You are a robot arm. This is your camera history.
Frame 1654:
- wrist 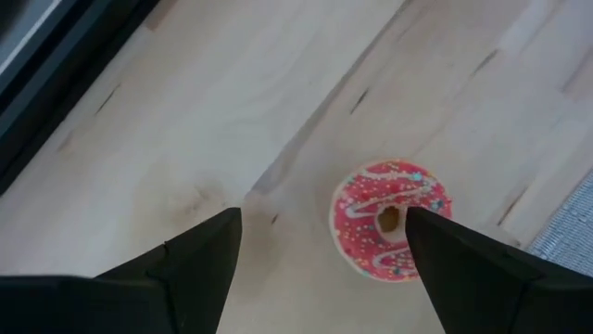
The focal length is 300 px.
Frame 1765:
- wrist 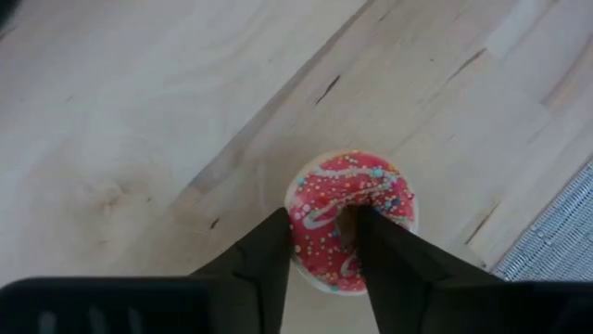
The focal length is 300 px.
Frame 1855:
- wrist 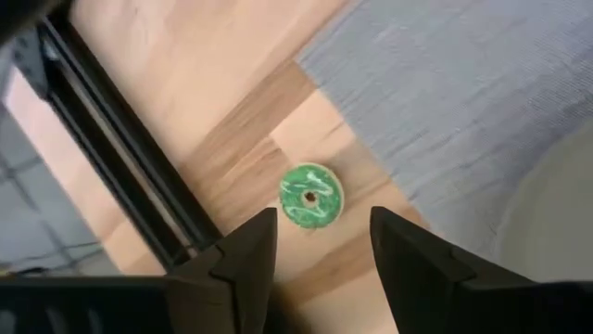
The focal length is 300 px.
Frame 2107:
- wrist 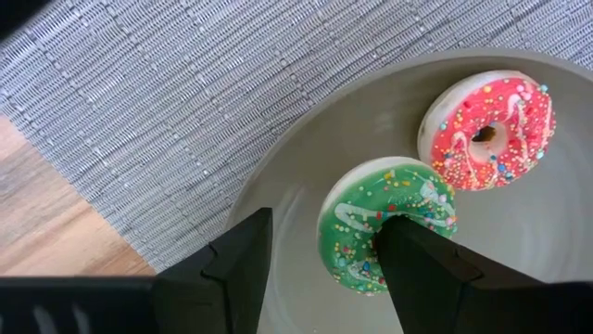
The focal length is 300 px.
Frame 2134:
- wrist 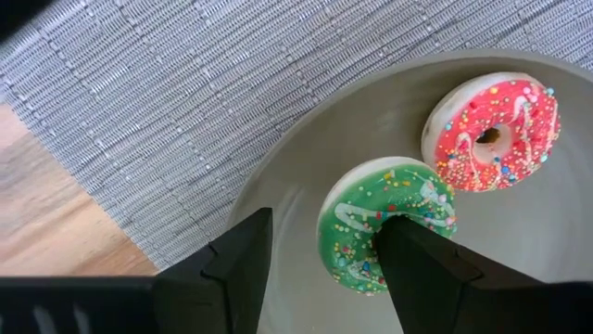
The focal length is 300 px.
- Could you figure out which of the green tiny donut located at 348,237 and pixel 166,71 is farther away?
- pixel 166,71
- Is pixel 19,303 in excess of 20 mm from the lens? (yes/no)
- yes
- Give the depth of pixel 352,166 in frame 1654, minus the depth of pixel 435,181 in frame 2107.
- 45 mm
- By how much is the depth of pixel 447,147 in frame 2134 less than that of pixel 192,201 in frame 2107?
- 23 mm
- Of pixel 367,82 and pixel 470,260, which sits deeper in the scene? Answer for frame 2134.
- pixel 367,82
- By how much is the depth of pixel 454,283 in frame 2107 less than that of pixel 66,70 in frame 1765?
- 52 mm
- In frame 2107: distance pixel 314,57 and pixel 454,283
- 99 mm
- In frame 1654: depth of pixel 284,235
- 143 mm
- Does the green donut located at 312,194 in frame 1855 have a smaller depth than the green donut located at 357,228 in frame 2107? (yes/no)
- no
